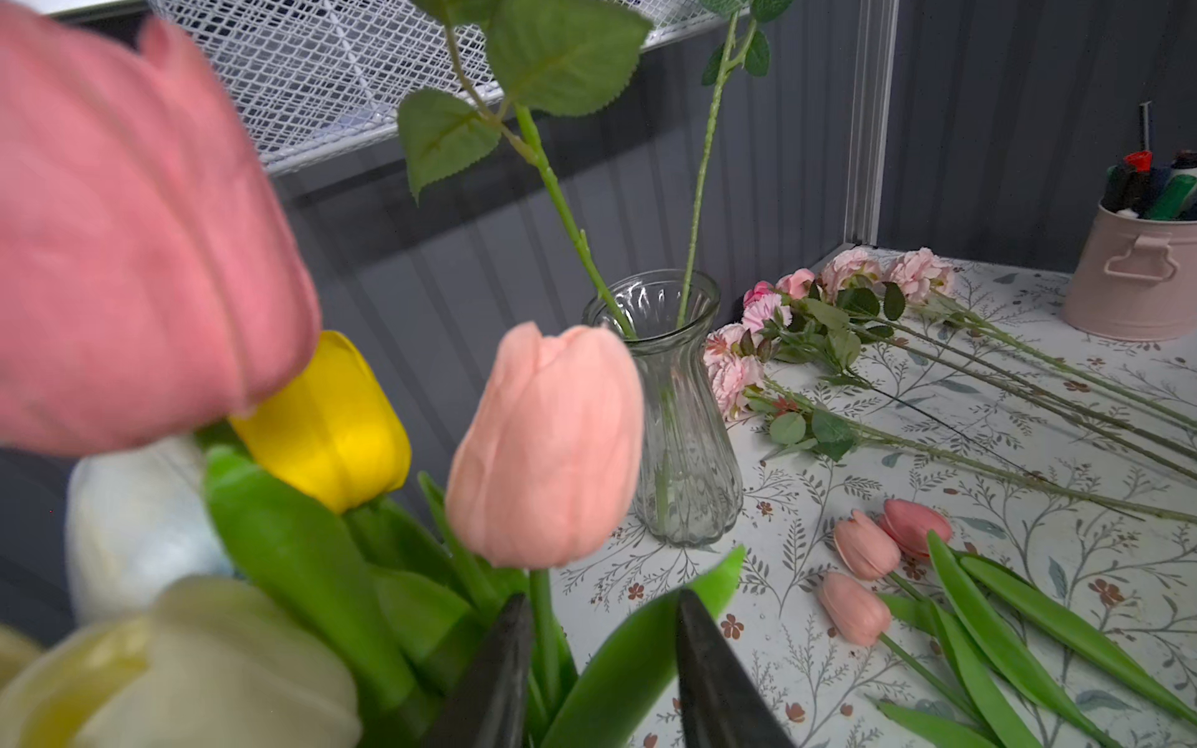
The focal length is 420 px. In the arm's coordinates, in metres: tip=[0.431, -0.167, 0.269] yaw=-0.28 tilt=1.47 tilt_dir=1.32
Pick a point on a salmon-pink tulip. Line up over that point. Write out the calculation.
Salmon-pink tulip: pixel (545, 447)
Where the gripper would land: (599, 610)
Error right in the image ≈ 0.005 m, after correcting for the viewing angle (in raw pixels, the point is left of the landing spot)
Error up in the image ≈ -0.001 m
Image right, in the arm's axes = (cos(yaw), sin(yaw)) = (cos(-0.28), sin(-0.28)) = (0.961, -0.276)
Image up, in the arm's axes = (-sin(yaw), cos(yaw)) = (0.276, 0.961)
Move = error right × image right + error up × image up = 0.005 × (0.961, -0.276) + (-0.001) × (0.276, 0.961) = (0.005, -0.002) m
Goal = tip + move = (0.431, -0.167) + (0.005, -0.002) = (0.436, -0.169) m
Length of the move = √(0.005² + (-0.002)²) = 0.005 m
Already lined up (within 0.02 m)? 0.005 < 0.02, so yes
